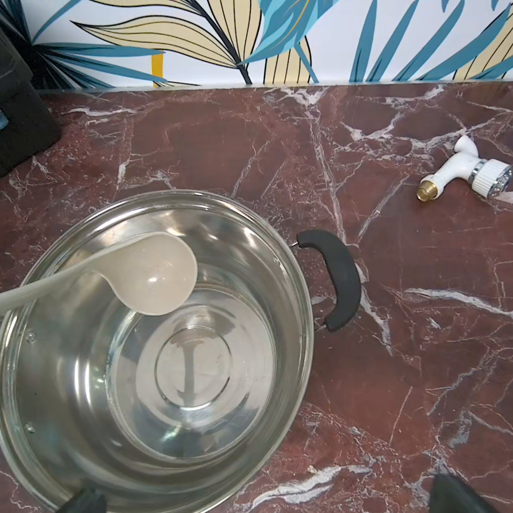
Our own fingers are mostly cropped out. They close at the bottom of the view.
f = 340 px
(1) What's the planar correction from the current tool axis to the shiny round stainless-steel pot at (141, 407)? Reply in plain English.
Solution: Move the gripper 5.4 inches left and 6.9 inches down.
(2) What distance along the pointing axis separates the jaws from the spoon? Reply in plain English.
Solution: Around 9.5 inches forward.
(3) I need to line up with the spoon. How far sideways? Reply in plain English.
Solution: My estimate is 4.5 inches left.
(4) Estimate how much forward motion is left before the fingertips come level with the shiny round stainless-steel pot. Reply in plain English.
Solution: 8.5 inches forward.
